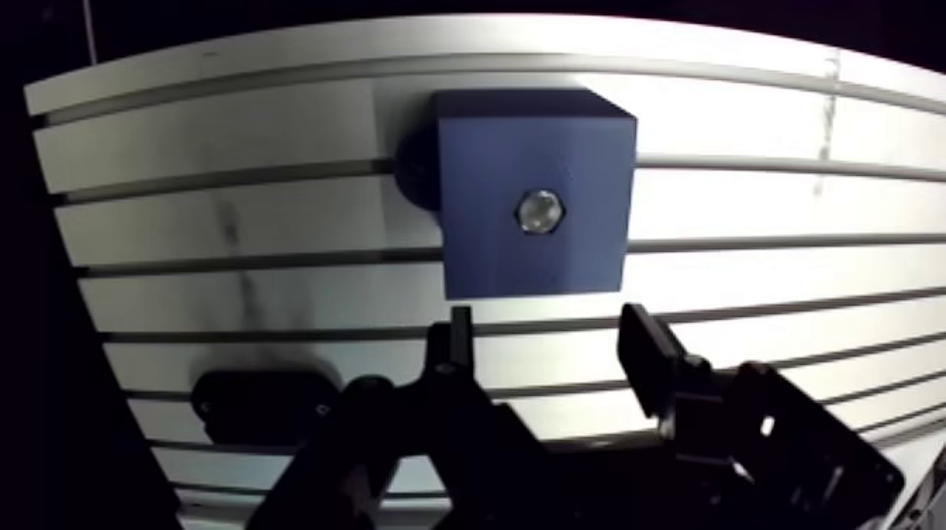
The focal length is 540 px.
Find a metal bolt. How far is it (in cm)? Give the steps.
Pixel: (539, 212)
Opposite edges: (517, 212), (563, 212)
Span in pixels = 563 - 517 = 46 px
Physical span: about 1.8 cm
Distance = focal length * physical span / span in pixels = 540 * 1.8 / 46 = 21.1 cm
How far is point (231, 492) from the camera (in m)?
0.384
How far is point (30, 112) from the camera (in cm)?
23.6
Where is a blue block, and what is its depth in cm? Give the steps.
Pixel: (527, 140)
Opposite edges: (440, 195), (632, 187)
Span in pixels = sqrt((632 - 440)^2 + (195 - 187)^2) = 192 px
Physical span: about 7.3 cm
Distance = focal length * physical span / span in pixels = 540 * 7.3 / 192 = 20.5 cm
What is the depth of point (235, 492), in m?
0.384
